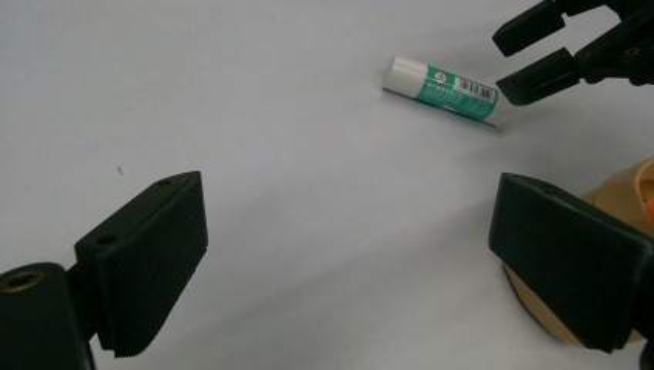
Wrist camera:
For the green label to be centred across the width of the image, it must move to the left.
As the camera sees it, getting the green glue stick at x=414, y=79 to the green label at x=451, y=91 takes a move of 2.7 centimeters right, 0.9 centimeters down and 0.1 centimeters forward.
